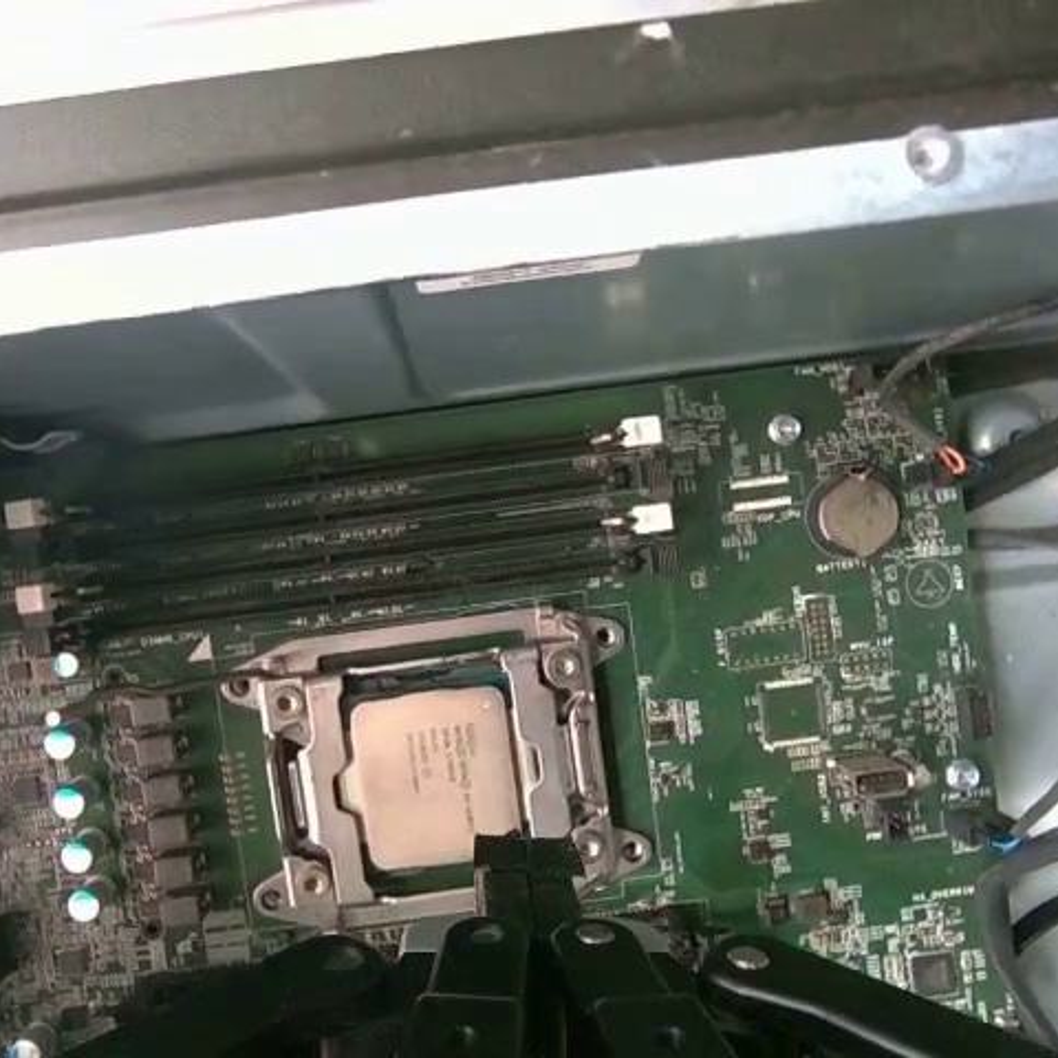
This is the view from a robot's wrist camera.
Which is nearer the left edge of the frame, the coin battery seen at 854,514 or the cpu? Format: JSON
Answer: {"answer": "the cpu"}
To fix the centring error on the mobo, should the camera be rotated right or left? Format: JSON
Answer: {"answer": "right"}
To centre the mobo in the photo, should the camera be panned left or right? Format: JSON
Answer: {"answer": "right"}
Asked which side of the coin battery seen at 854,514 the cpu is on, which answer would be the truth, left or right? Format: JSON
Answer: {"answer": "left"}
